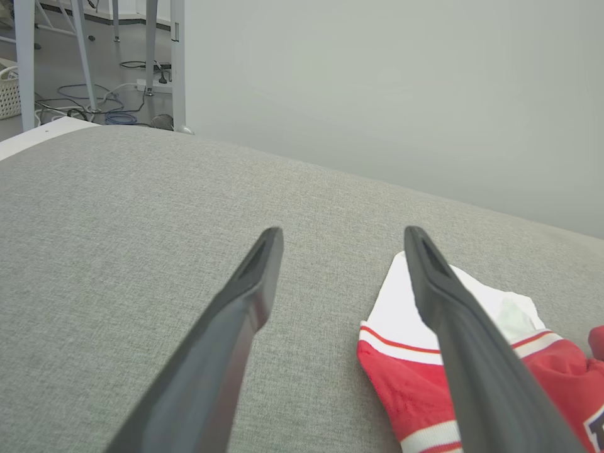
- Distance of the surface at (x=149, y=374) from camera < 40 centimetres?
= yes
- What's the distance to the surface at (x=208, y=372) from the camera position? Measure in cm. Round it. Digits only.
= 6
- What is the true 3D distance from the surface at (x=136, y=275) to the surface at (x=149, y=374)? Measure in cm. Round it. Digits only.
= 8
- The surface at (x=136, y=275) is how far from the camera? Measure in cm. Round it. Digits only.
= 23
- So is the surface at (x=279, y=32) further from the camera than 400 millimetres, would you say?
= yes
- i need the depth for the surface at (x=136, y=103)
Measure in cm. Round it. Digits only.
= 140
